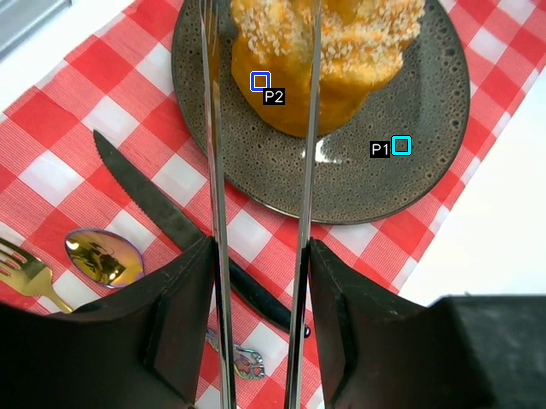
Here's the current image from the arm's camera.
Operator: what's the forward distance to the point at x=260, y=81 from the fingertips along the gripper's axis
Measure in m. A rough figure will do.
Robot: 0.11 metres
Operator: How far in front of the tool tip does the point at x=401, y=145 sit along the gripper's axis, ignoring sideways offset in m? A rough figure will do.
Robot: 0.13 metres
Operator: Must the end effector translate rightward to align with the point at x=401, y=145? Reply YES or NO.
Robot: YES
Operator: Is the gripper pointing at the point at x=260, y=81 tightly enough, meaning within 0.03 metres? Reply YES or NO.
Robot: YES
